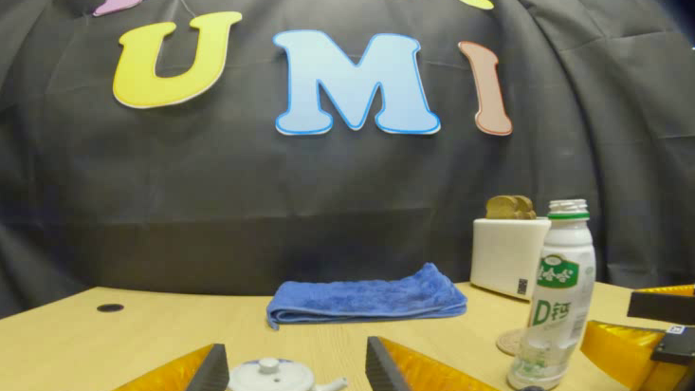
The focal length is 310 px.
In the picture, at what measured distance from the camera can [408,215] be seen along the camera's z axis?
65.8 cm

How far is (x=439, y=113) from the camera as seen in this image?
700 millimetres

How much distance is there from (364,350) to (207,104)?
62.7 centimetres

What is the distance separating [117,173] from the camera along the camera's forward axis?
53.6cm

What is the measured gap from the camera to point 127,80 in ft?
1.839

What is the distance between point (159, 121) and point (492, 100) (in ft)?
2.810

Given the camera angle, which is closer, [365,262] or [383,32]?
[365,262]

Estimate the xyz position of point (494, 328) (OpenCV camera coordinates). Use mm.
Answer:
(232, 214, 375)

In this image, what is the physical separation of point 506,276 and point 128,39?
113.7 cm

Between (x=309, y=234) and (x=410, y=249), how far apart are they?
0.747ft

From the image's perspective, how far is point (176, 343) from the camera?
0.321 m

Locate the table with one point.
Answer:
(40,350)

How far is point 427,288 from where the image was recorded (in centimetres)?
50.7

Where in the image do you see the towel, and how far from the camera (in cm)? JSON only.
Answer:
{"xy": [364, 294], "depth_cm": 50.7}

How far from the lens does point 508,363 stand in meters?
0.265

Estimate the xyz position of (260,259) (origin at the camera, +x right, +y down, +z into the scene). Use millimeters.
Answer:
(-179, 151, 595)

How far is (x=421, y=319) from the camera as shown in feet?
1.488

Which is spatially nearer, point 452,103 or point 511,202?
point 511,202

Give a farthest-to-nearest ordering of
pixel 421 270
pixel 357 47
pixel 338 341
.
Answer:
pixel 357 47
pixel 421 270
pixel 338 341
